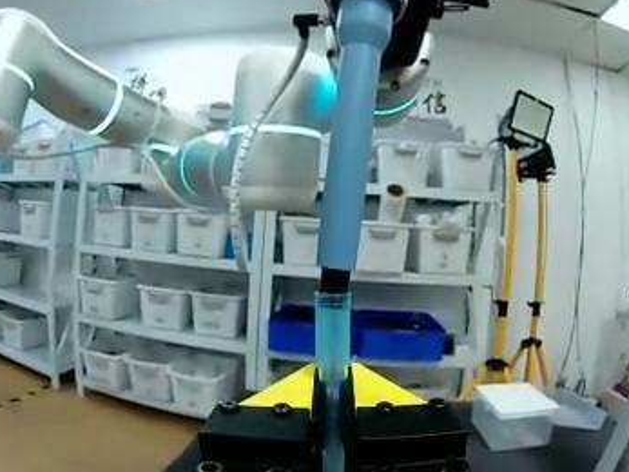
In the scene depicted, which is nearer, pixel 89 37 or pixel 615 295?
pixel 615 295

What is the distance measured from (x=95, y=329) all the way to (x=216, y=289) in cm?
92.4

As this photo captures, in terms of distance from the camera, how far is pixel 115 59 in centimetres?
265.4

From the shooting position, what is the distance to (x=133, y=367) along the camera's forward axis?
6.255 ft

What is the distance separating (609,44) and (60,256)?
14.192 ft

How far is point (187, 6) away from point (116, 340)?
2337 millimetres

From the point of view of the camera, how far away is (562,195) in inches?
86.76

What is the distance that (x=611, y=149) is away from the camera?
2.191m

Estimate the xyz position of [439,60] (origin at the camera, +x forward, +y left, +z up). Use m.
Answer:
(2.358, -0.855, 1.214)

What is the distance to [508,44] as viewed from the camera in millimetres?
2308

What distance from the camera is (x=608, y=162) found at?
2.190m

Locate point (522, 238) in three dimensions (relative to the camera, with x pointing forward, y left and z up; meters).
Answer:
(2.194, -1.329, -0.021)

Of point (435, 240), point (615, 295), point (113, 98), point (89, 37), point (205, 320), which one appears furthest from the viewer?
point (89, 37)

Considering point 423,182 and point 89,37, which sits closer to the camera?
point 423,182

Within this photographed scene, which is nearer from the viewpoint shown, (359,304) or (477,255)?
(477,255)

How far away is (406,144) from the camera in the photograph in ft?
6.059

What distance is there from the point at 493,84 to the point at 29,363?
379.2 centimetres

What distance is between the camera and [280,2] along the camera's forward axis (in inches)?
87.21

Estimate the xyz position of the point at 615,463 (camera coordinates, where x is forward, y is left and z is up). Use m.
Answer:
(0.251, -0.308, -0.242)

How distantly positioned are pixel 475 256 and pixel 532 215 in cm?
55.3

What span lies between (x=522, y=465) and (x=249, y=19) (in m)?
2.848

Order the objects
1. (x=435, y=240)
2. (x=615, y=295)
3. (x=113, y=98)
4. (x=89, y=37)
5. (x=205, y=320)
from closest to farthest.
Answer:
(x=113, y=98) < (x=435, y=240) < (x=205, y=320) < (x=615, y=295) < (x=89, y=37)

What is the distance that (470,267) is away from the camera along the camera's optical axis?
6.819 ft
